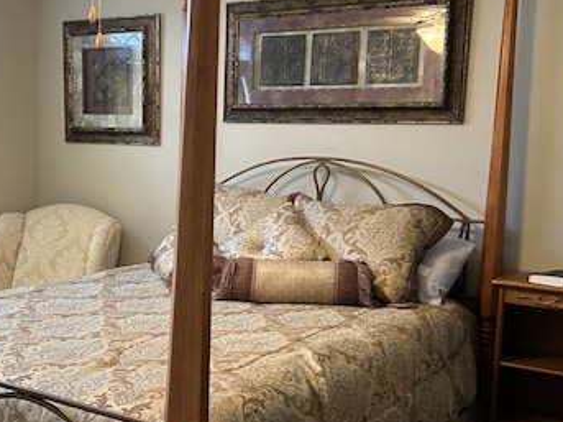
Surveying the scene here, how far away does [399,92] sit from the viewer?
362 cm

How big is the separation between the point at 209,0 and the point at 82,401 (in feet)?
3.19

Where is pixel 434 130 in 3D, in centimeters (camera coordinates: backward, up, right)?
(-358, 34, 65)

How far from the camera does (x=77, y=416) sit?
177 centimetres

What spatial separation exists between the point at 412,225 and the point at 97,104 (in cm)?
207

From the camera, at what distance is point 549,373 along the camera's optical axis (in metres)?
3.08

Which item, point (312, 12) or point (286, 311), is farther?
point (312, 12)

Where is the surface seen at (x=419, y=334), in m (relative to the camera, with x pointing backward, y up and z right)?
(-2.83, -0.43, 0.48)

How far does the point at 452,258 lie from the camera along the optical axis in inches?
129

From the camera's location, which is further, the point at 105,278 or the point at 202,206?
the point at 105,278

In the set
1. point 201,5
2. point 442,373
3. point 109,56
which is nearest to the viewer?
point 201,5

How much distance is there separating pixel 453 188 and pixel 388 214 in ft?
1.42

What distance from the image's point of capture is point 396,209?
10.9 ft

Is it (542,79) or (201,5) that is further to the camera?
(542,79)

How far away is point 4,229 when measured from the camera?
4253 millimetres

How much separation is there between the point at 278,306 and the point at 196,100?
169 centimetres

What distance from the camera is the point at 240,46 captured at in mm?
3975

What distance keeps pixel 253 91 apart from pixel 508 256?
1430 millimetres

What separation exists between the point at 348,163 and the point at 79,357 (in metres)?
1.93

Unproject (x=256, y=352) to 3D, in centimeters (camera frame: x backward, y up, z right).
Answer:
(-229, -41, -7)

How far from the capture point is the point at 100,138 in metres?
4.43

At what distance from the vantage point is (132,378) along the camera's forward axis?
6.46ft

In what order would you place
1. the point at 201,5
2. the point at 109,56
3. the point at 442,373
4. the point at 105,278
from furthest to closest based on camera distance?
the point at 109,56 > the point at 105,278 > the point at 442,373 > the point at 201,5
